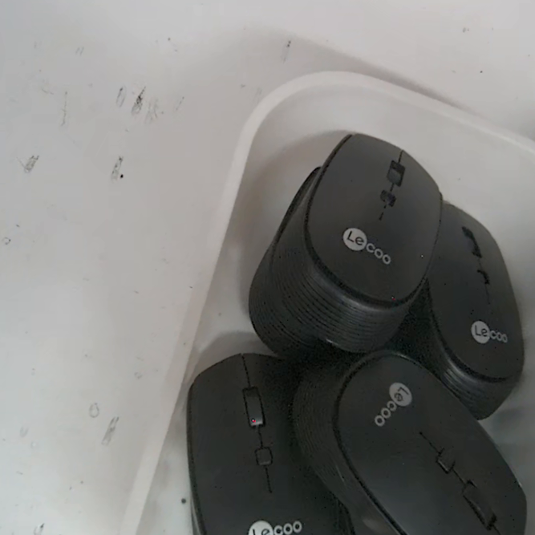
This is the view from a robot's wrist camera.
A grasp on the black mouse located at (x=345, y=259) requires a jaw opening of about 6 cm.
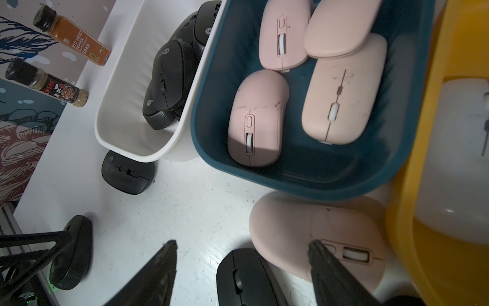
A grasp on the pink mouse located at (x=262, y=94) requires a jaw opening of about 5 cm.
